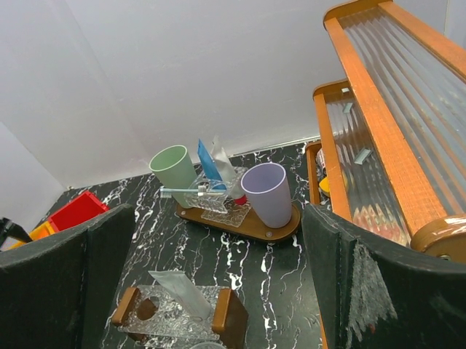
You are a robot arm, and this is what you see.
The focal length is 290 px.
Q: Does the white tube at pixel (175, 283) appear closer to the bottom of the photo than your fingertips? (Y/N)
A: Y.
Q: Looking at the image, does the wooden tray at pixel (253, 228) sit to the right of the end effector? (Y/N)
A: Y.
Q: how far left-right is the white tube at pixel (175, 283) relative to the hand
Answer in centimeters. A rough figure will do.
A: Left by 6 centimeters.
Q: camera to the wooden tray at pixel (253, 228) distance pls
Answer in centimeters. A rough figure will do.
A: 55 centimeters.
